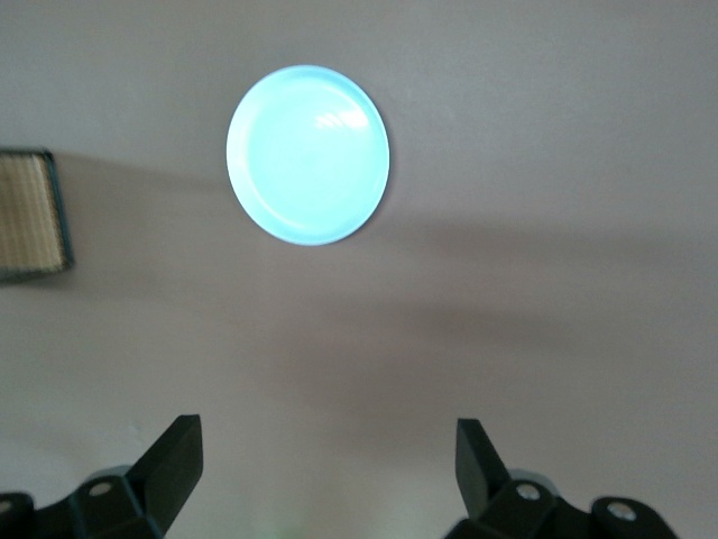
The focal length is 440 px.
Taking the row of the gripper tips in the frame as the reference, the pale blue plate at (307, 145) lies above it.
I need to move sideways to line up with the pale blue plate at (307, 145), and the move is 4.5 cm to the left.
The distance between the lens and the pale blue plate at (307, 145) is 47.4 cm.
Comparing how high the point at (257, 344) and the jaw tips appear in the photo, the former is higher.
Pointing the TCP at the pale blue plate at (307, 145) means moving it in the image up.
